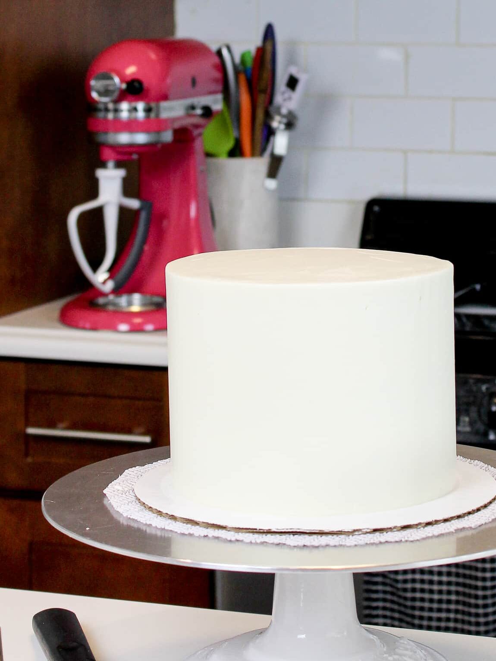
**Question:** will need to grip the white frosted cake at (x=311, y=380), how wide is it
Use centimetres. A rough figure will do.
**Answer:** The real width of the white frosted cake at (x=311, y=380) is roughly 18 centimetres.

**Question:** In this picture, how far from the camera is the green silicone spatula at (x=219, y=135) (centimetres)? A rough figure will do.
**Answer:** The distance from the camera to the green silicone spatula at (x=219, y=135) is 192 centimetres.

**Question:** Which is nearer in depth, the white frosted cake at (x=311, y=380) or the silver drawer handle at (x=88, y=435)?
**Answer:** When the white frosted cake at (x=311, y=380) and the silver drawer handle at (x=88, y=435) are compared by distance to the camera, the closer is the white frosted cake.

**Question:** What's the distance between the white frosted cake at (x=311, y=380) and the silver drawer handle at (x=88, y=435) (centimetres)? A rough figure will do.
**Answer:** The estimated distance from the silver drawer handle at (x=88, y=435) to the white frosted cake at (x=311, y=380) is 70 centimetres.

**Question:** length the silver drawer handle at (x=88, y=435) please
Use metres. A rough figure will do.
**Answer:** Taking its longest dimension, the silver drawer handle at (x=88, y=435) measures about 0.14 metres.

